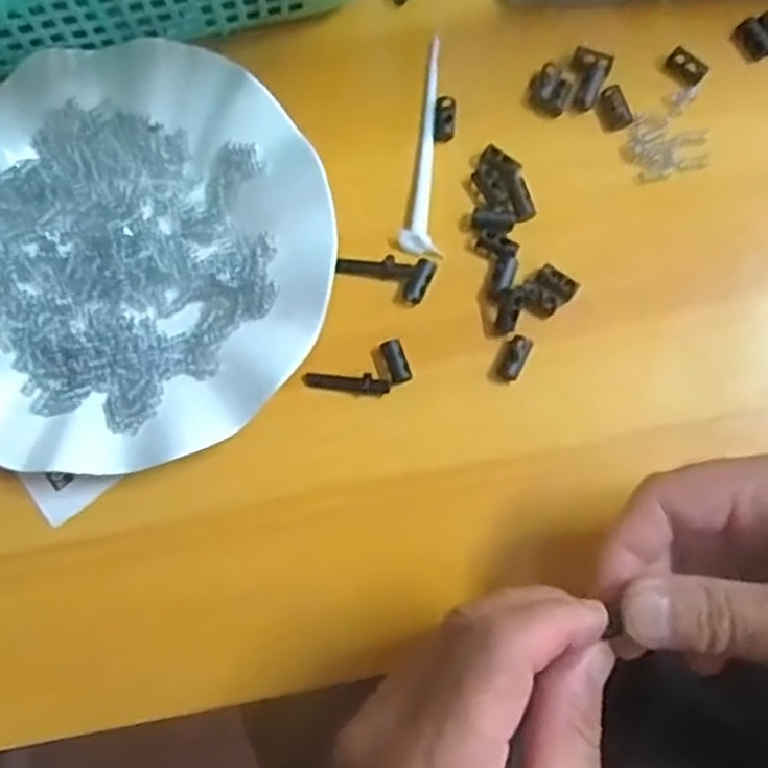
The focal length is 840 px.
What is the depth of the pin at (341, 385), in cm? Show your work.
Opposite edges: (302, 380), (390, 385)
Physical size ≈ 3.7 cm
Size in the image = √((390 − 302)² + (385 − 380)²) = 88 px
Distance = focal length × physical size / size in the image = 840 × 3.7 / 88 = 35.3 cm
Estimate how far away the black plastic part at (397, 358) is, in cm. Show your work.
Opposite edges: (388, 339), (404, 383)
Physical size ≈ 2.0 cm
Size in the image = √((404 − 388)² + (383 − 339)²) = 47 px
Distance = focal length × physical size / size in the image = 840 × 2.0 / 47 = 35.7 cm
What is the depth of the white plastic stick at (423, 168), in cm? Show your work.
Opposite edges: (433, 35), (432, 257)
Physical size ≈ 9.9 cm
Size in the image = √((433 − 432)² + (257 − 35)²) = 222 px
Distance = focal length × physical size / size in the image = 840 × 9.9 / 222 = 37.5 cm
